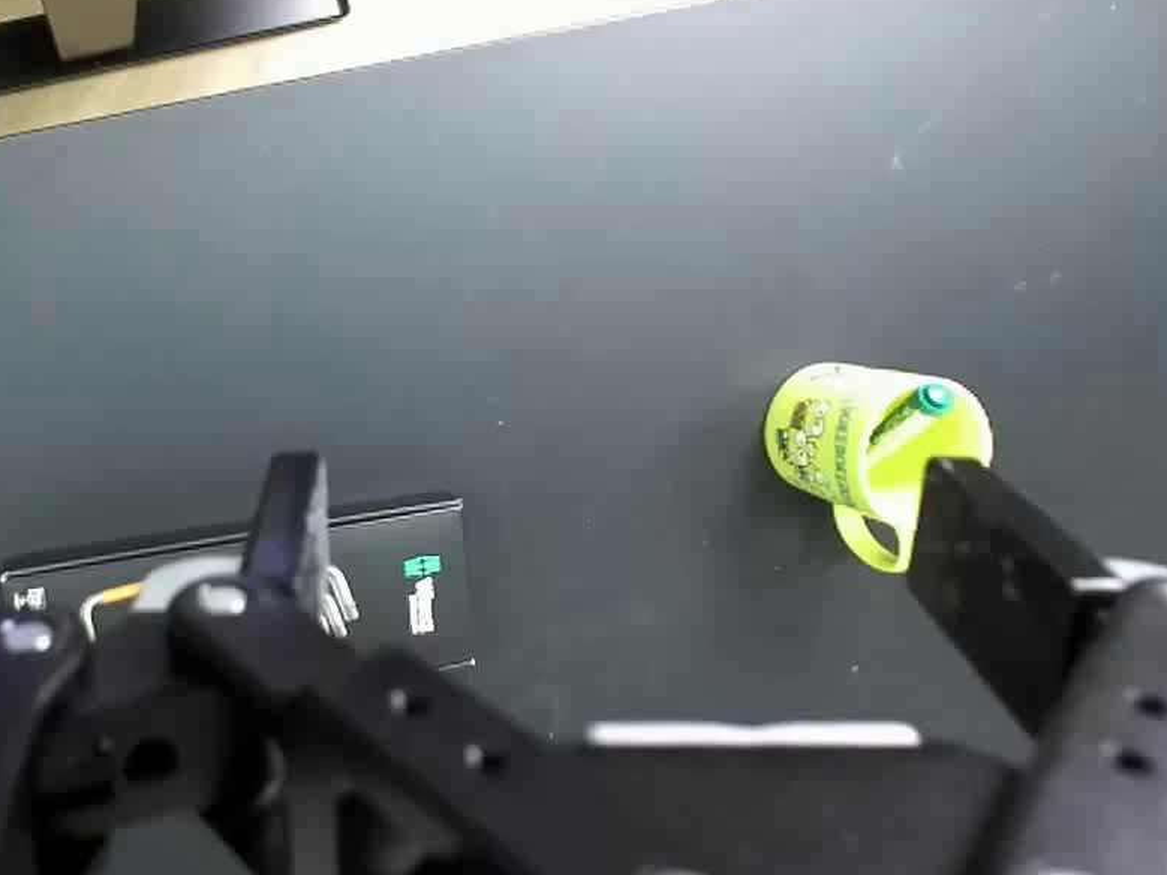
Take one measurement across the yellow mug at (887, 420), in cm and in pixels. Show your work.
True span ≈ 9.4 cm
Opposite edges: (825, 500), (924, 375)
Span in pixels = √((924 - 825)² + (500 - 375)²) = 159 px
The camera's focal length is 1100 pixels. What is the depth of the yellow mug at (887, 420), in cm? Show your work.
Distance from the camera = focal length × true span / span in pixels = 1100 × 9.4 / 159 = 65.0 cm
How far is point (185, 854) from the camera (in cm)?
63.1
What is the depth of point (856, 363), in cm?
70.7
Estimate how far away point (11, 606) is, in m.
0.562
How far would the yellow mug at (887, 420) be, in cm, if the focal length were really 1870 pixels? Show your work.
Distance from the camera = focal length × true span / span in pixels = 1870 × 9.4 / 159 = 110.6 cm
